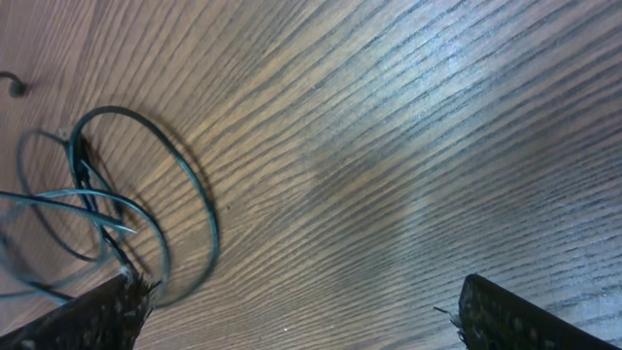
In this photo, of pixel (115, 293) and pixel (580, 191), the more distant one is pixel (580, 191).
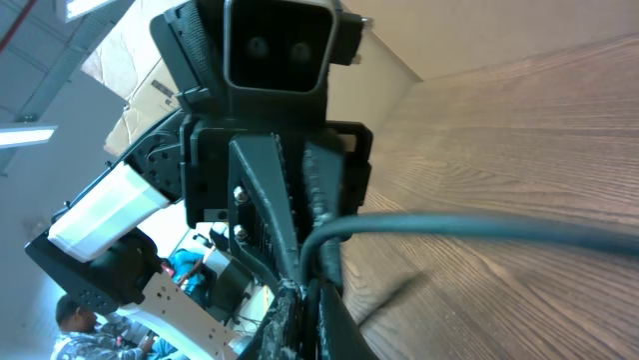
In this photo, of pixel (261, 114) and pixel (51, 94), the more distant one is pixel (51, 94).
